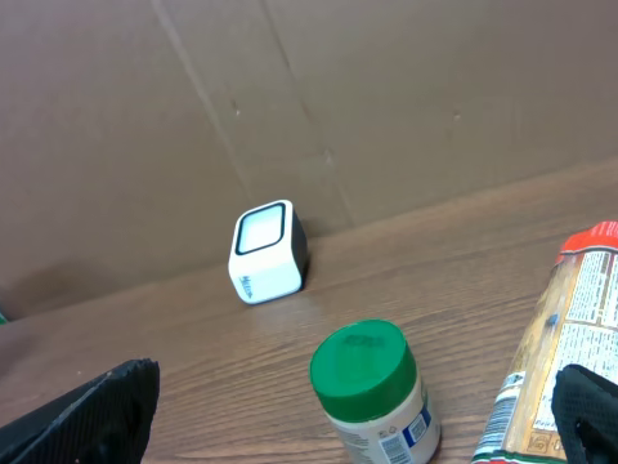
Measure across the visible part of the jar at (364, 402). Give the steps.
Real size ~ 6.0 cm
Edges: (329, 417), (421, 380)
Size in pixels = sqrt((421 - 329)**2 + (417 - 380)**2) = 99 px
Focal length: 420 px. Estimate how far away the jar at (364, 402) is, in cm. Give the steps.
Depth = focal length * real size / size in pixels = 420 * 6.0 / 99 = 25.5 cm
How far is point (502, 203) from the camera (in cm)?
55.0
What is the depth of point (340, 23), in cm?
52.6
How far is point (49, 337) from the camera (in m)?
0.71
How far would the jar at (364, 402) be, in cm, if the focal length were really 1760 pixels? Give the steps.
Depth = focal length * real size / size in pixels = 1760 * 6.0 / 99 = 106.7 cm
